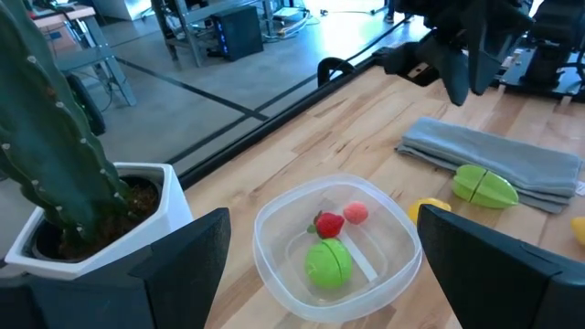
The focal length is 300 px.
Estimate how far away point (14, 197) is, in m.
2.007
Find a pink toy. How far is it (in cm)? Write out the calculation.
Position in the image: (354, 210)
Edge pixels: (348, 204), (364, 221)
Span in the image = sqrt((364 - 348)^2 + (221 - 204)^2) = 23 px
Physical span: about 3.0 cm
Depth = focal length * physical span / span in the image = 300 * 3.0 / 23 = 39.1 cm
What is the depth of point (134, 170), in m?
0.319
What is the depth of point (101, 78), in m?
2.844
